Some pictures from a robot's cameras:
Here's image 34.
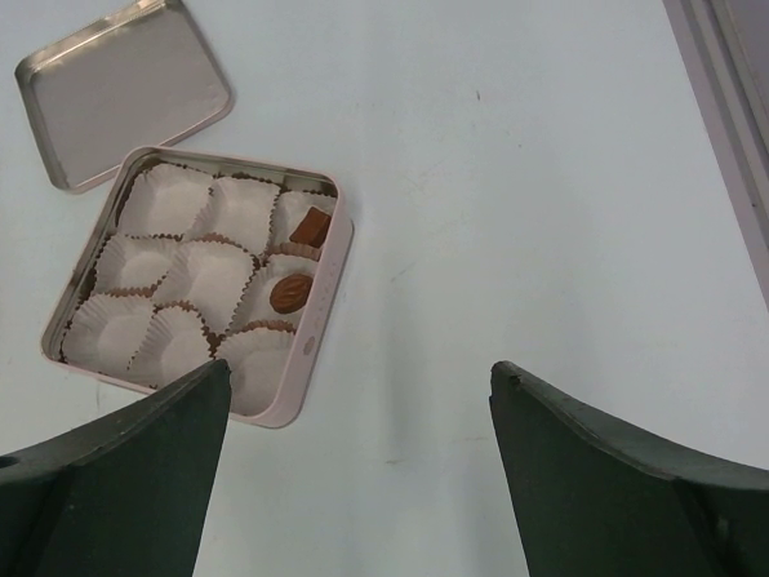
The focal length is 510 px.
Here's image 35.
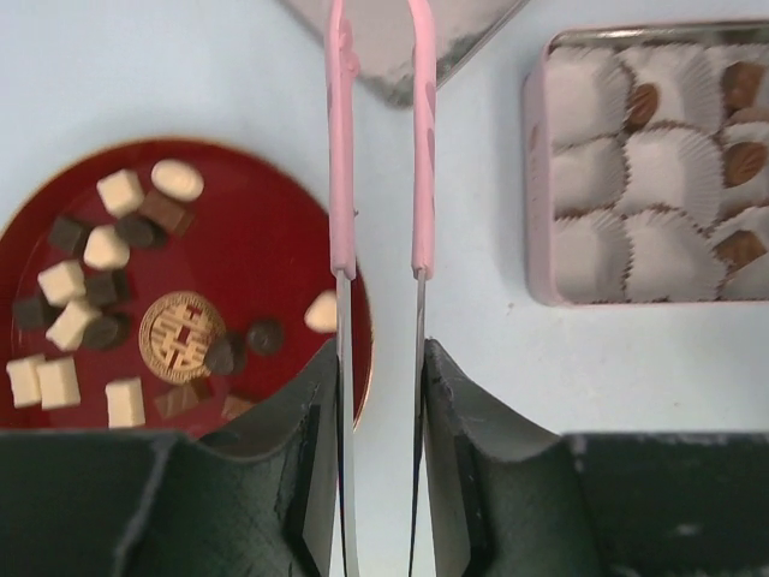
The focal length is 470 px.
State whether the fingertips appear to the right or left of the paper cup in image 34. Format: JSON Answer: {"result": "right"}
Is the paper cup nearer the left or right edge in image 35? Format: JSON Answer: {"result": "right"}
